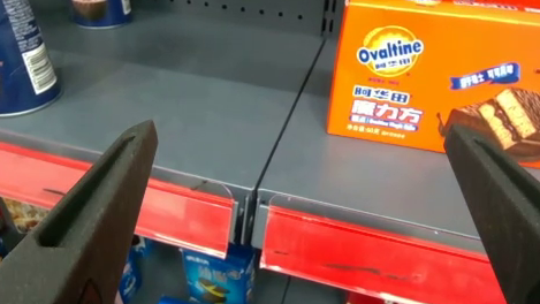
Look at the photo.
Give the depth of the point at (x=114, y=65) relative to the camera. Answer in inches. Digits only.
14.8
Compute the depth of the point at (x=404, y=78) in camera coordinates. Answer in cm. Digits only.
24.8
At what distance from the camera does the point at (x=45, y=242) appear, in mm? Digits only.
77
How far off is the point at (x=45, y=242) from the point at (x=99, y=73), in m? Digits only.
0.321
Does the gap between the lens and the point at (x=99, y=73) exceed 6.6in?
yes
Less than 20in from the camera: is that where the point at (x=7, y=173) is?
yes
